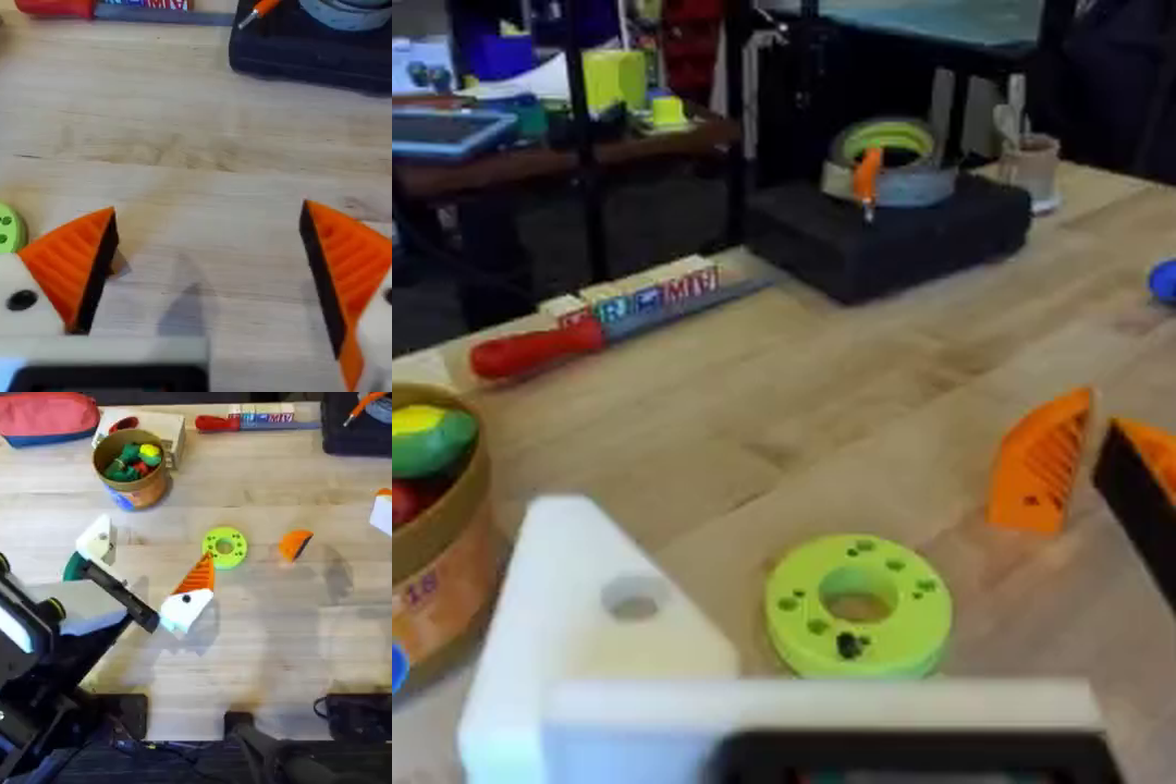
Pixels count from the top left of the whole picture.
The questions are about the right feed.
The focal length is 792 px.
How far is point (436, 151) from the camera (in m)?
1.414
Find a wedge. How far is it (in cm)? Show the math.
Pixel: (1044, 462)
Opposite edges: (997, 447), (1078, 466)
Apparent span = √((1078 - 997)² + (466 - 447)²) = 83 px
Physical span ≈ 4.2 cm
Depth = focal length × physical span / apparent span = 792 × 4.2 / 83 = 40.1 cm
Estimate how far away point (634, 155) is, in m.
1.567
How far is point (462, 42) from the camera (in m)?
1.975
